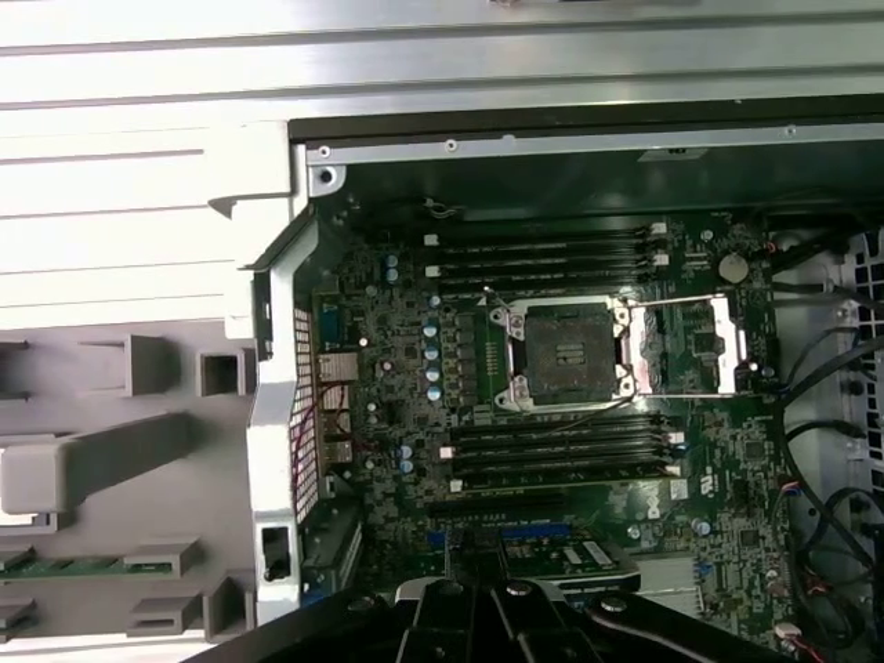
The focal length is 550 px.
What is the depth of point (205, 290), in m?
0.38
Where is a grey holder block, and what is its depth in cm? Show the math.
Location: (167, 615)
Opposite edges: (161, 598), (165, 634)
Span in the image = sqrt((165 - 161)^2 + (634 - 598)^2) = 36 px
Actual span: about 2.2 cm
Depth = focal length * actual span / span in the image = 550 * 2.2 / 36 = 33.6 cm
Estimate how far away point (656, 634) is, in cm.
9.7
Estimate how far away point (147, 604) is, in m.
0.36
